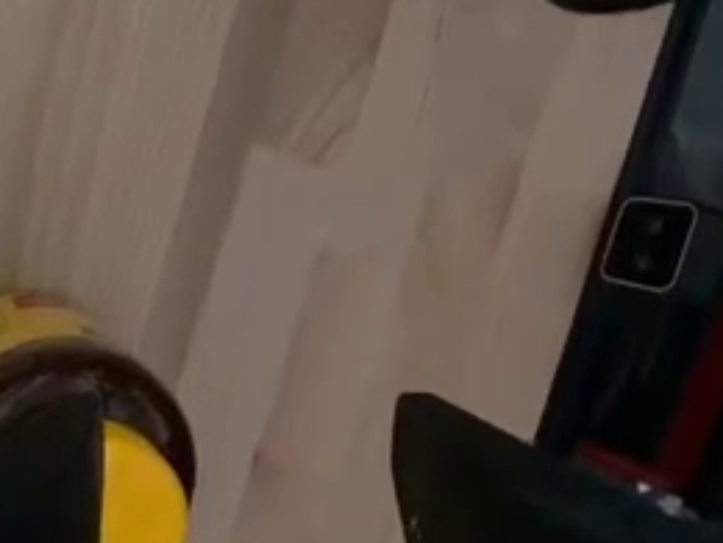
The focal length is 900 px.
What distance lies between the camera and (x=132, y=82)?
14.56 inches

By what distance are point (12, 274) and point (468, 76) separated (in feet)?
0.767

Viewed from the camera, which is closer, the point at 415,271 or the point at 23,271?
the point at 23,271

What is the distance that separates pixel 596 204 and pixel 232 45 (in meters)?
0.212

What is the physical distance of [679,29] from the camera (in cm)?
50.2

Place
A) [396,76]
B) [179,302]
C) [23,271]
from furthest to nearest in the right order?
1. [396,76]
2. [179,302]
3. [23,271]

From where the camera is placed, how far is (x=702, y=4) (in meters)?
0.508

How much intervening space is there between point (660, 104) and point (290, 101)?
0.207 metres

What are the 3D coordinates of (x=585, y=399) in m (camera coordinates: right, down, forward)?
(0.114, 0.067, 0.503)

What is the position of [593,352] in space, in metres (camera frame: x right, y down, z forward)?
(0.117, 0.042, 0.499)

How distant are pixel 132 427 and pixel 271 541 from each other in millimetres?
233

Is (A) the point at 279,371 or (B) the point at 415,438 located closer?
(B) the point at 415,438

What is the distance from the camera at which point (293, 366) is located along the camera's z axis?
1.399 ft

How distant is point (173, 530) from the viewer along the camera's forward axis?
0.215 m

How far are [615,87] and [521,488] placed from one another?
43.6cm

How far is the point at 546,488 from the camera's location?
0.083 m

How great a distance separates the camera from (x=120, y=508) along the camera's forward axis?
0.207 m

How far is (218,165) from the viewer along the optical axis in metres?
0.395

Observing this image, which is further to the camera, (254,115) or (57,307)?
(254,115)

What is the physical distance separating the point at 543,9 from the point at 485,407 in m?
0.199

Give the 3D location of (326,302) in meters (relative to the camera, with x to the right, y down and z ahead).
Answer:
(-0.018, 0.014, 0.430)

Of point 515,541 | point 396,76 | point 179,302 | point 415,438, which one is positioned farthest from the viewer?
point 396,76

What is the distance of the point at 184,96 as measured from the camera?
383 millimetres
